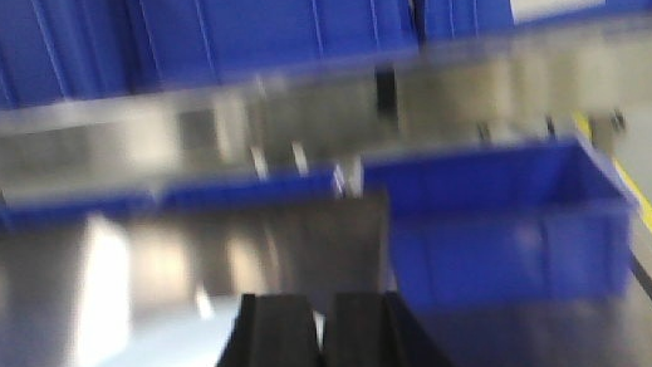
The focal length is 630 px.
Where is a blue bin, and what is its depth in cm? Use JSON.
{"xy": [508, 224], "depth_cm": 104.2}
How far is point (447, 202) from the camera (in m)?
1.254
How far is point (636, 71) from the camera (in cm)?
52.3
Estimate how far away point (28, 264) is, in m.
0.551
